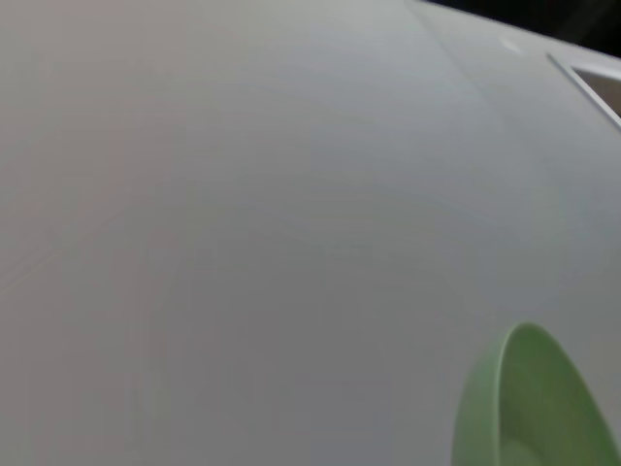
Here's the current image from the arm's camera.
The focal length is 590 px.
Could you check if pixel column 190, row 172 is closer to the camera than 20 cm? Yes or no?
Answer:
No.
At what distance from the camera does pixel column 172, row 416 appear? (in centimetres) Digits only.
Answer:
26.6
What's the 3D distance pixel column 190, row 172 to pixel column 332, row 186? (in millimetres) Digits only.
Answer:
105
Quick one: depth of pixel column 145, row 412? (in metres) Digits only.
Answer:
0.263
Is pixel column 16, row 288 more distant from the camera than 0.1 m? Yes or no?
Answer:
Yes.
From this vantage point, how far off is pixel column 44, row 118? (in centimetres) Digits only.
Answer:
36.4
